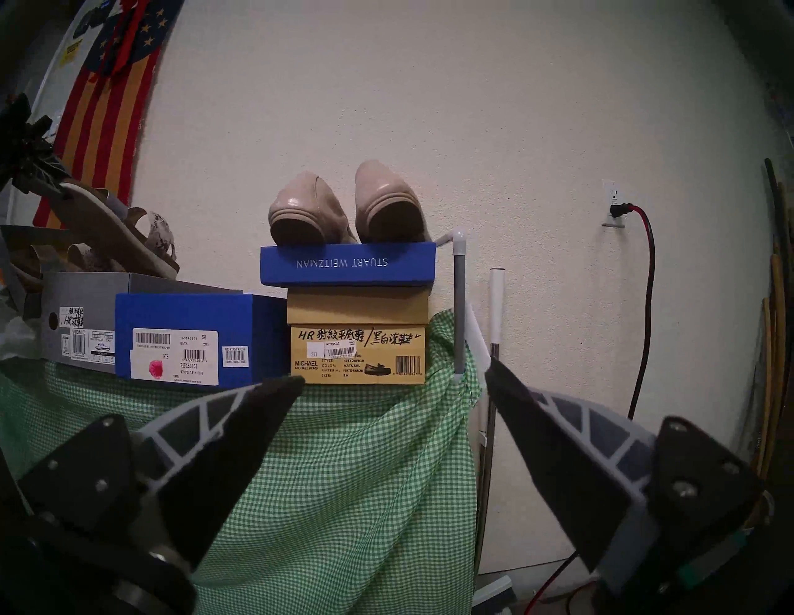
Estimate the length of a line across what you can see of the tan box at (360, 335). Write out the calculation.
Physical span ~ 14.0 cm
Edges: (290, 335), (425, 335)
Span in pixels = 425 - 290 = 135 px
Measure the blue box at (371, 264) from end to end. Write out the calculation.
Physical span ~ 16.5 cm
Edges: (260, 265), (434, 264)
Span in pixels = sqrt((434 - 260)**2 + (265 - 264)**2) = 174 px
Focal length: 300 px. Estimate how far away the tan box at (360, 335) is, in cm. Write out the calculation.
Depth = focal length * physical span / span in pixels = 300 * 14.0 / 135 = 31.1 cm
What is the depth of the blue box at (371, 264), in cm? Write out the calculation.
Depth = focal length * physical span / span in pixels = 300 * 16.5 / 174 = 28.4 cm
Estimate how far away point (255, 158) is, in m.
0.617
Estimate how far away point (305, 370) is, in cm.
30.8
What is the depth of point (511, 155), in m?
0.639
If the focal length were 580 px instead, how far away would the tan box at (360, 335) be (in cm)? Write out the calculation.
Depth = focal length * physical span / span in pixels = 580 * 14.0 / 135 = 60.1 cm
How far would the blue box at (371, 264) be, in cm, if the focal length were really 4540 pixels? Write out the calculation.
Depth = focal length * physical span / span in pixels = 4540 * 16.5 / 174 = 430.5 cm
